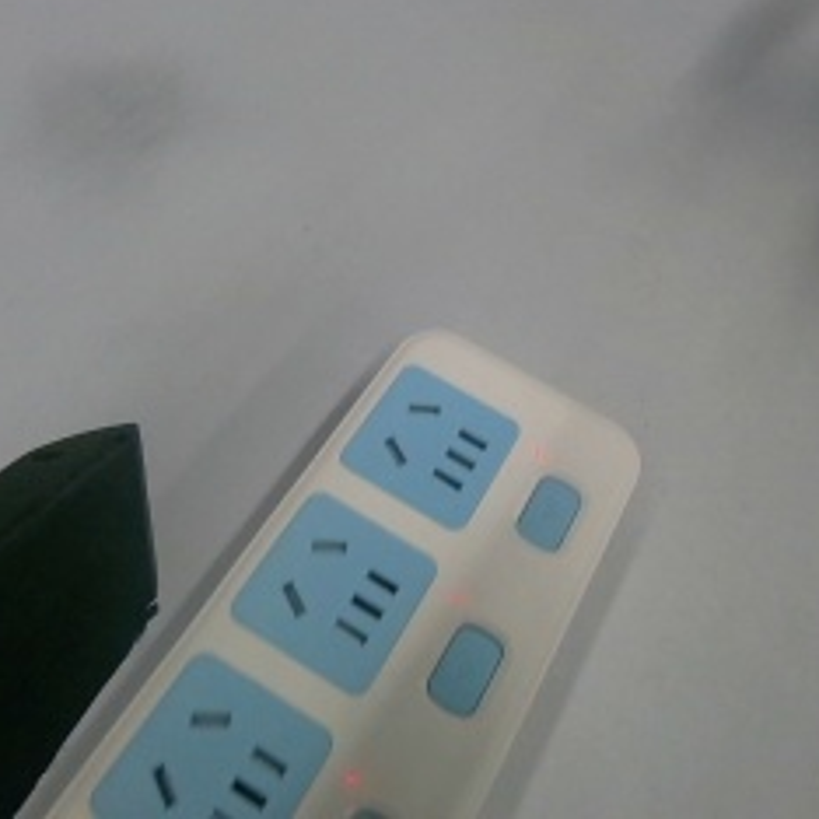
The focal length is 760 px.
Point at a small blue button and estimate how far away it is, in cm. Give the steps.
Position in the image: (470, 663)
Edge pixels: (445, 710), (484, 631)
Span in pixels = √((484 − 445)² + (710 − 631)²) = 88 px
Actual span ≈ 1.8 cm
Distance = focal length × actual span ÷ span in pixels = 760 × 1.8 ÷ 88 = 15.5 cm
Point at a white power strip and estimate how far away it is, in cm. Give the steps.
Position in the image: (334, 701)
Edge pixels: (245, 554), (506, 748)
Span in pixels = √((506 − 245)² + (748 − 554)²) = 325 px
Actual span ≈ 7.1 cm
Distance = focal length × actual span ÷ span in pixels = 760 × 7.1 ÷ 325 = 16.6 cm
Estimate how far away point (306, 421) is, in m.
0.217
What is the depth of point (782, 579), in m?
0.214
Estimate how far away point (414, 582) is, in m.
0.171
